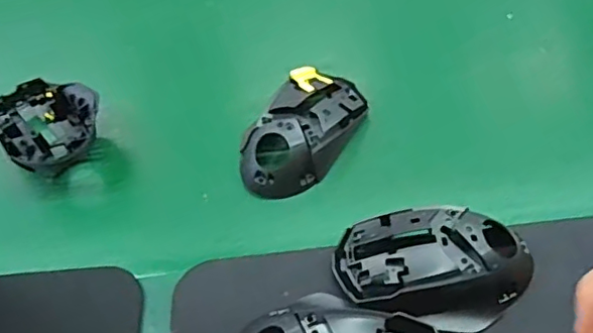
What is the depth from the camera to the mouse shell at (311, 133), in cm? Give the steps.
Edges: (342, 77), (254, 195)
Real size across the line of sight ~ 10.9 cm
Size in pixels = sqrt((342 - 254)**2 + (195 - 77)**2) = 147 px
Focal length ~ 580 px
Distance = focal length * real size / size in pixels = 580 * 10.9 / 147 = 43.0 cm
